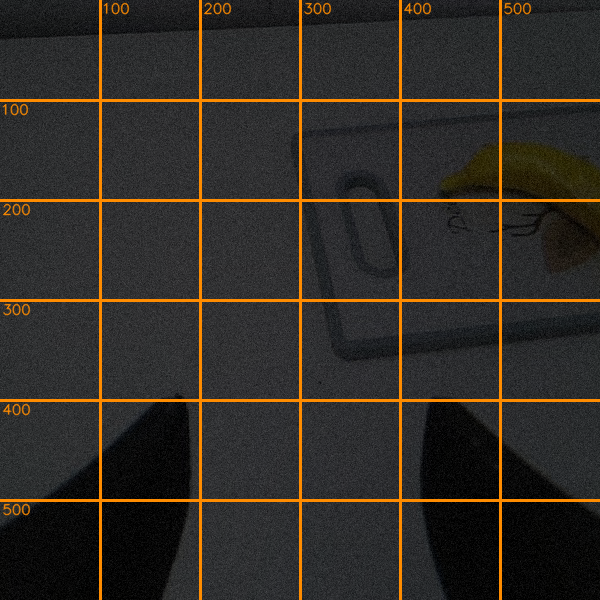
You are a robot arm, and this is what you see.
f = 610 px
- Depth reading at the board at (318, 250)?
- Around 17.4 inches.
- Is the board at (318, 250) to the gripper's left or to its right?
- Right.
